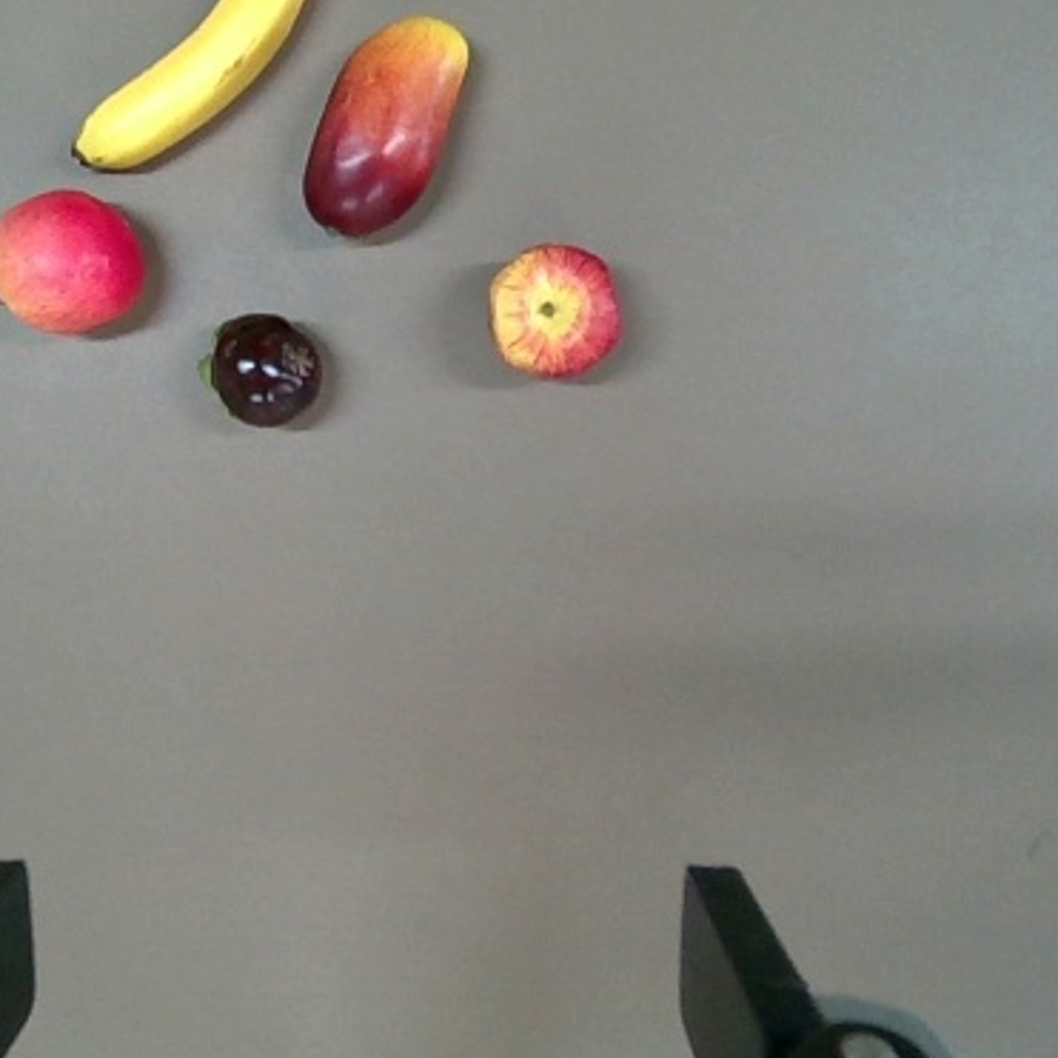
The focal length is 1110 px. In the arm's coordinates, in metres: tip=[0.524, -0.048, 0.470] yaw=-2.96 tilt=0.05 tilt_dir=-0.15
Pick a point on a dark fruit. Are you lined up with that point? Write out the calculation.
Dark fruit: at (260, 366)
Spot straight below the gripper: (447, 553)
Gap right in the picture ≈ -0.094 m
Gap up in the picture ≈ 0.106 m
Picture right, in the arm's axes = (cos(yaw), sin(yaw)) = (cos(-2.96), sin(-2.96)) = (-0.984, -0.181)
Picture up, in the arm's axes = (-sin(yaw), cos(yaw)) = (0.181, -0.984)
Move = gap right × picture right + gap up × picture up = -0.094 × (-0.984, -0.181) + 0.106 × (0.181, -0.984) = (0.112, -0.087) m
Target = tip + move = (0.524, -0.048) + (0.112, -0.087) = (0.636, -0.135) m
Length of the move = √(0.112² + (-0.087)²) = 0.142 m
Lined up (within 0.02 m)? 0.142 ≥ 0.02, so no
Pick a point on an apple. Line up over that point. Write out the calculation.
Apple: at (551, 295)
Spot straight below the gripper: (447, 553)
Gap right in the picture ≈ 0.057 m
Gap up in the picture ≈ 0.138 m
Picture right, in the arm's axes = (cos(yaw), sin(yaw)) = (cos(-2.96), sin(-2.96)) = (-0.984, -0.181)
Picture up, in the arm's axes = (-sin(yaw), cos(yaw)) = (0.181, -0.984)
Move = gap right × picture right + gap up × picture up = 0.057 × (-0.984, -0.181) + 0.138 × (0.181, -0.984) = (-0.031, -0.146) m
Target = tip + move = (0.524, -0.048) + (-0.031, -0.146) = (0.493, -0.194) m
Length of the move = √((-0.031)² + (-0.146)²) = 0.149 m
Lined up to begin with (within 0.02 m)? 0.149 ≥ 0.02, so no
